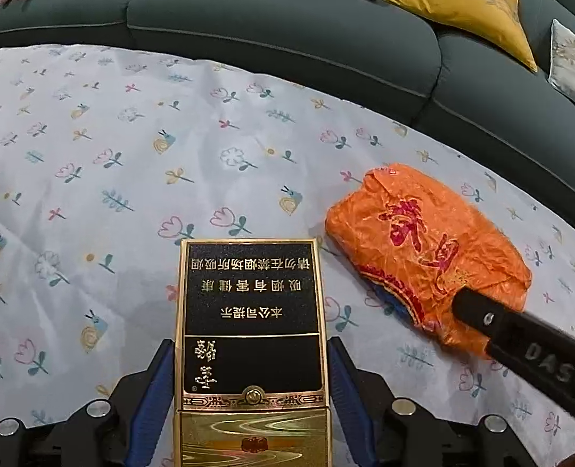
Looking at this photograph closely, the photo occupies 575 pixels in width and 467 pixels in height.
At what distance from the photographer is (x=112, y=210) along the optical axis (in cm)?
17.7

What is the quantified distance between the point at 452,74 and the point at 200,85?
54.9cm

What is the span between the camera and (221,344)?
0.110 m

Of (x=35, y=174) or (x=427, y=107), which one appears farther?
(x=427, y=107)

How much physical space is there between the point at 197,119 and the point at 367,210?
143mm

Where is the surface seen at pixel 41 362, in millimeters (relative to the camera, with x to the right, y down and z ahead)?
(-125, 65, 123)

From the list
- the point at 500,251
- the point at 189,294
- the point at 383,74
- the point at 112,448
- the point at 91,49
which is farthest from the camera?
the point at 383,74

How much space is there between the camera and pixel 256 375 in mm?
107

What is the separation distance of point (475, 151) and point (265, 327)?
707 millimetres

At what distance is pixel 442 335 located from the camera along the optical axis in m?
0.160

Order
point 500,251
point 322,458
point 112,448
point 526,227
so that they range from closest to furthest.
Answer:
point 112,448
point 322,458
point 500,251
point 526,227

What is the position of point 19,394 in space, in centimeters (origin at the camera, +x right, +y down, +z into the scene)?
(-13.6, 8.1, 11.0)

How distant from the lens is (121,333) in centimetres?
14.2

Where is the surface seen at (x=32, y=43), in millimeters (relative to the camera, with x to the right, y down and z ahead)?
(-727, -597, 627)

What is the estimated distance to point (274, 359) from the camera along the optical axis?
110mm

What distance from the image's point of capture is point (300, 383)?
0.107 meters

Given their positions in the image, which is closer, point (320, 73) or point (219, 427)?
point (219, 427)

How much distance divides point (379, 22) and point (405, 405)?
70.7 centimetres

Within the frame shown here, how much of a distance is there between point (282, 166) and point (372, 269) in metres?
0.092

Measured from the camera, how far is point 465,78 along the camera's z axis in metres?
0.549

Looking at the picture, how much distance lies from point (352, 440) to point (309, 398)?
28mm

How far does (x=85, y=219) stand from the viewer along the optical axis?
171 millimetres

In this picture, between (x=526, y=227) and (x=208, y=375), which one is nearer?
(x=208, y=375)
